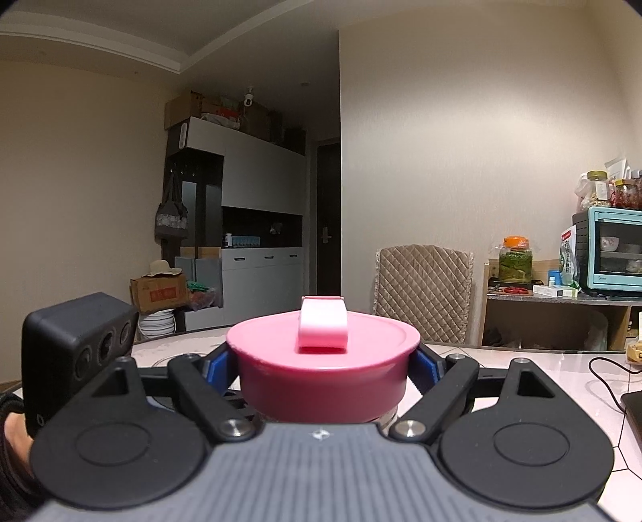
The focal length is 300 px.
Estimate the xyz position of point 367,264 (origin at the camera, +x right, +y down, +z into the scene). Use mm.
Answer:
(223, -28, 1450)

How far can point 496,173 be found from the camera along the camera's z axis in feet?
3.536

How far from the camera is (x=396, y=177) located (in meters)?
1.336

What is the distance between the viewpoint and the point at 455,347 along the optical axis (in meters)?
0.546

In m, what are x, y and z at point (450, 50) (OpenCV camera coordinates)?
(0.647, -1.106, 1.096)

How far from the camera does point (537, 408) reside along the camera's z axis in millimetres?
51

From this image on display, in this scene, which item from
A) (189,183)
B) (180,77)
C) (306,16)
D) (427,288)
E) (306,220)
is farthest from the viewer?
(306,220)

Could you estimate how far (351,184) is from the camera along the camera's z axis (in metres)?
1.470

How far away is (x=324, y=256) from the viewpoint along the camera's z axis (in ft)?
10.582

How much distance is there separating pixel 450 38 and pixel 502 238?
1.061 m

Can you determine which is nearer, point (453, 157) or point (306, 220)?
point (453, 157)

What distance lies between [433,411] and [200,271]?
2.576m

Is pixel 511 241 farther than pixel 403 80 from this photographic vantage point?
No

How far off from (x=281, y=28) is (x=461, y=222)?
5.126 ft

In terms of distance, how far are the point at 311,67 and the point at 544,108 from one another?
1634 mm

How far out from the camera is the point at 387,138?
134.1 cm

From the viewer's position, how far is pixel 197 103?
1.911m

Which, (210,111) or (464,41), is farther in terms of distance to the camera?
(210,111)

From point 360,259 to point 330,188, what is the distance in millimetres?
1827

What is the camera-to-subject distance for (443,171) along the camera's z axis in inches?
47.62

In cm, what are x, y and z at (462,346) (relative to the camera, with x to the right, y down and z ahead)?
(28.3, 15.4, 54.3)

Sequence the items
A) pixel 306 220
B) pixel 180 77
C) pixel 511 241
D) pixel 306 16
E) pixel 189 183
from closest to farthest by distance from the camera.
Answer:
pixel 511 241
pixel 306 16
pixel 180 77
pixel 189 183
pixel 306 220

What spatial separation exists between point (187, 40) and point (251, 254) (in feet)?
6.222
